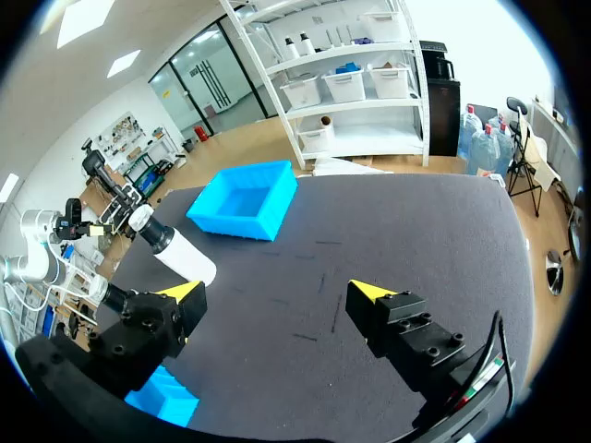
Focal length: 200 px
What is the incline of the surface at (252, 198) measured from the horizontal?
1 deg

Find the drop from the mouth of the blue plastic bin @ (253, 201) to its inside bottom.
7.0 cm

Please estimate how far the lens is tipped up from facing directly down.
44 deg

